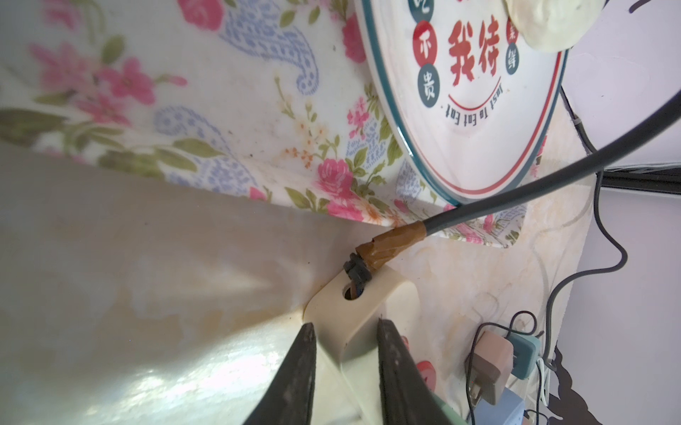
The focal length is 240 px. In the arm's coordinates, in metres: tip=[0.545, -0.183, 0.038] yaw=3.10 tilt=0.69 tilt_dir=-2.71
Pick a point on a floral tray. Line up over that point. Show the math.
Floral tray: pixel (221, 92)
Going straight down, the gripper lands at: (342, 339)
Offset right in the picture ≈ -0.035 m
Offset up in the picture ≈ 0.085 m
Picture right, in the arm's axes = (cos(yaw), sin(yaw)) = (cos(3.10), sin(3.10)) = (-0.999, 0.042)
Picture up, in the arm's axes = (-sin(yaw), cos(yaw)) = (-0.042, -0.999)
Move = offset right · picture right + offset up · picture up = -0.035 · (-0.999, 0.042) + 0.085 · (-0.042, -0.999) = (0.031, -0.086) m
Target = tip + move = (0.545, -0.183) + (0.031, -0.086) = (0.576, -0.269) m
Length of the move = √(0.031² + (-0.086)²) = 0.091 m
Lined up before the move (within 0.02 m)? 0.091 ≥ 0.02, so no
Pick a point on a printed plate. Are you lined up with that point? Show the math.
Printed plate: pixel (471, 109)
Going straight down, the gripper lands at: (342, 339)
Offset right in the picture ≈ 0.104 m
Offset up in the picture ≈ 0.094 m
Picture right, in the arm's axes = (cos(yaw), sin(yaw)) = (cos(3.10), sin(3.10)) = (-0.999, 0.042)
Picture up, in the arm's axes = (-sin(yaw), cos(yaw)) = (-0.042, -0.999)
Move = offset right · picture right + offset up · picture up = 0.104 · (-0.999, 0.042) + 0.094 · (-0.042, -0.999) = (-0.108, -0.090) m
Target = tip + move = (0.545, -0.183) + (-0.108, -0.090) = (0.437, -0.273) m
Length of the move = √((-0.108)² + (-0.090)²) = 0.141 m
Lined up (within 0.02 m)? 0.141 ≥ 0.02, so no
